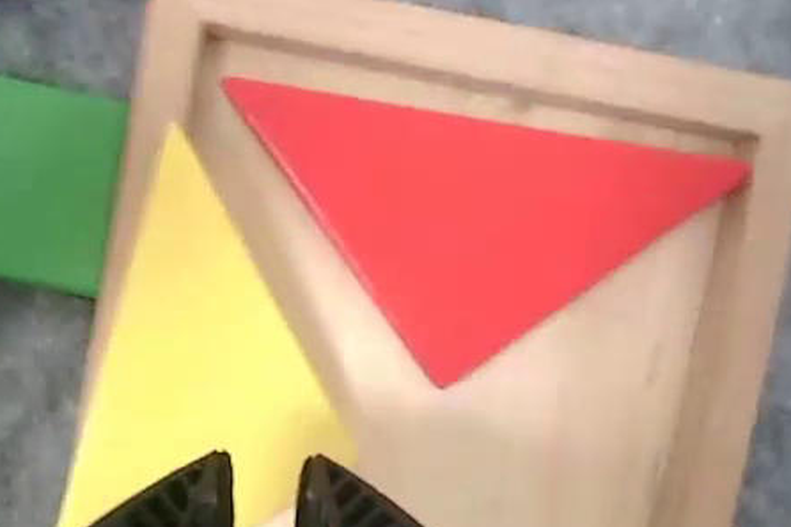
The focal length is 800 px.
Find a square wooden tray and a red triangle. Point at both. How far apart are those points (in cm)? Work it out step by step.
Square wooden tray: pixel (699, 371), depth ≈ 15.1 cm
Red triangle: pixel (469, 220), depth ≈ 14.4 cm
Offset across the image ≈ 5.2 cm
Depth offset = 15.1 − 14.4 = 0.7 cm
Straight-line distance = √(offset across the image² + depth offset²) = √(5.2² + 0.7²) = 5.2 cm
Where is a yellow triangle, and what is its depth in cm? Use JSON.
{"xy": [194, 353], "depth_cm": 14.1}
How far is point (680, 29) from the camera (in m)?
0.151
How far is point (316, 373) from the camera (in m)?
0.152
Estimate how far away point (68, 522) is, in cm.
14.5
